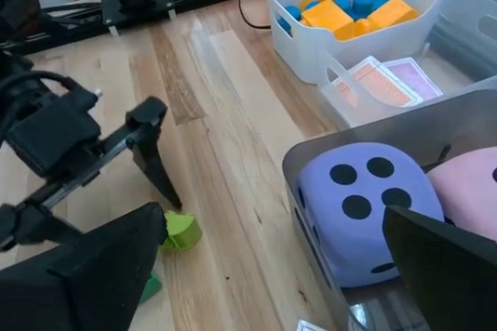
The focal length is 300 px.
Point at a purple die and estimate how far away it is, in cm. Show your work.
Position in the image: (363, 205)
Edges: (314, 235), (429, 183)
Size in the image = sqrt((429 - 314)**2 + (235 - 183)**2) = 126 px
Real size ~ 8.0 cm
Depth = focal length * real size / size in the image = 300 * 8.0 / 126 = 19.0 cm
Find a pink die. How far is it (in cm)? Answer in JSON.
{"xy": [493, 197], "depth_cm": 18.2}
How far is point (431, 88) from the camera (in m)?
0.331
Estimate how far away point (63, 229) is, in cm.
24.1
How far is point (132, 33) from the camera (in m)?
0.523
